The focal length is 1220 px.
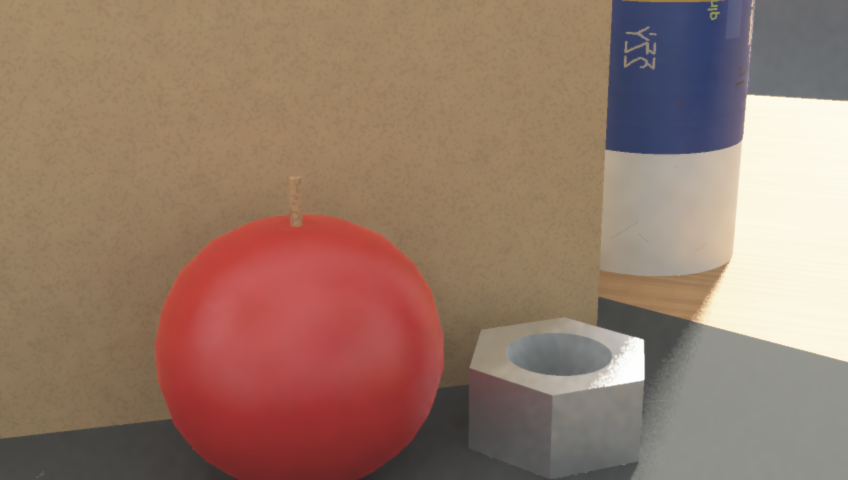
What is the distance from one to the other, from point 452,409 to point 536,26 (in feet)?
0.310

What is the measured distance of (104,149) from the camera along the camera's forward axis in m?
0.271

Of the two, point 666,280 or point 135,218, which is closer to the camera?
point 135,218

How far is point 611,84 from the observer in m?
0.376

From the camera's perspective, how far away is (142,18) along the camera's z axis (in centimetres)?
26.4

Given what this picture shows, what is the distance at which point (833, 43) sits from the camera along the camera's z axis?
1.609m

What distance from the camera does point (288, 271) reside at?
9.42 inches

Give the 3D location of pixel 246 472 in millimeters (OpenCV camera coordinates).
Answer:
(-36, 47, 246)

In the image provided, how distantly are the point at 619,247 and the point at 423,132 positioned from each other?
12.2 centimetres

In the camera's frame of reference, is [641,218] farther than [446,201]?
Yes

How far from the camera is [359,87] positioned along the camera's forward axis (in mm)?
281

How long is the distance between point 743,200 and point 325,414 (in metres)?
0.278

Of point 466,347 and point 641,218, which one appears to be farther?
point 641,218

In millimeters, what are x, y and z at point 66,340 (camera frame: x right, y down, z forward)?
(-82, 23, 282)

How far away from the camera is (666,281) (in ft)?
1.265

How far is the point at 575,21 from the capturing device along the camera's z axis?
0.950 ft

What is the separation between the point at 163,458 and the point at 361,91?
95 millimetres
